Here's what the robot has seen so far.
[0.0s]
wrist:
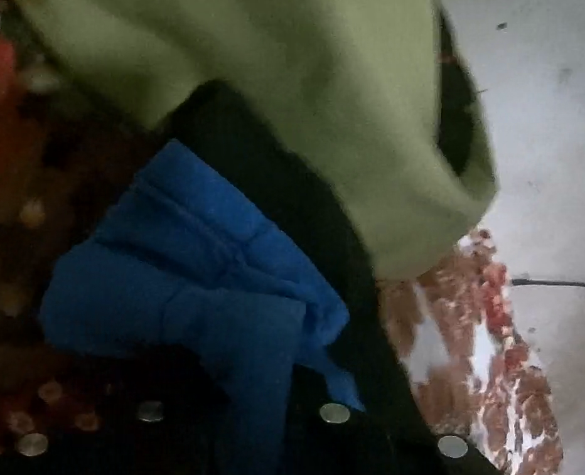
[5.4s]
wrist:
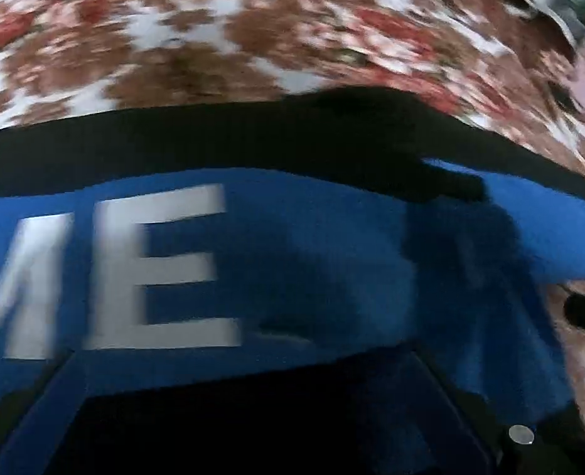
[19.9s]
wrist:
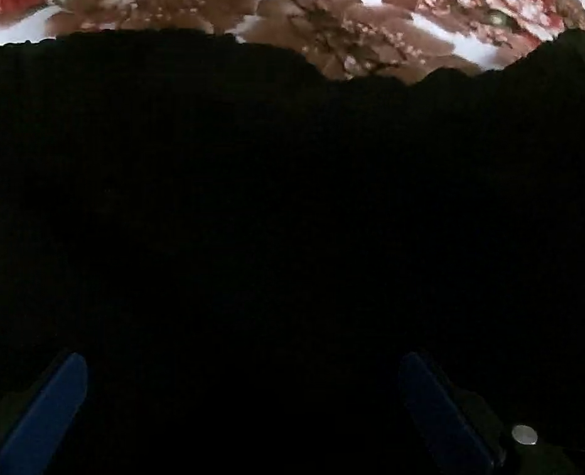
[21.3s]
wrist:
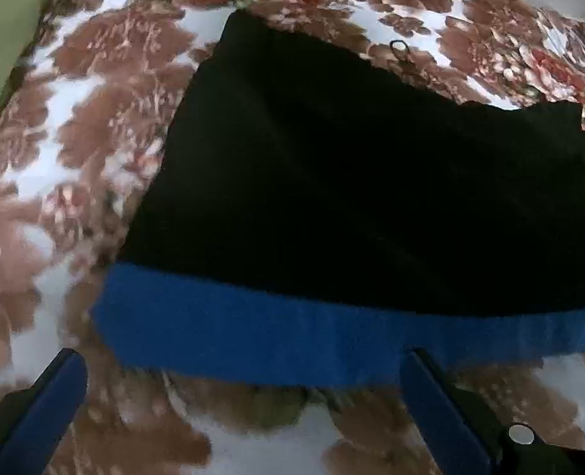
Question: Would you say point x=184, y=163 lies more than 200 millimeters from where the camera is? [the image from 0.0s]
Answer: no

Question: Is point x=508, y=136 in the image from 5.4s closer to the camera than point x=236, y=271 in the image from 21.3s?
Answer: no

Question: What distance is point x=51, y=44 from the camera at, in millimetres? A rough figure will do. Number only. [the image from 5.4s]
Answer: 434

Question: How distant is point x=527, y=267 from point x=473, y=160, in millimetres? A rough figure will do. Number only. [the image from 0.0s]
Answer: 507

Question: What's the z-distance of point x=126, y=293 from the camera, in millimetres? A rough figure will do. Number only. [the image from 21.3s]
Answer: 198

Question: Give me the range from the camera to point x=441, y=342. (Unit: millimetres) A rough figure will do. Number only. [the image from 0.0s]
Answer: 441

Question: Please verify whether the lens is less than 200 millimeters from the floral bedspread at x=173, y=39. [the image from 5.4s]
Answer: no

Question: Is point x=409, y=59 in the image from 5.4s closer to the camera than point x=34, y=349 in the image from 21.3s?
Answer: no

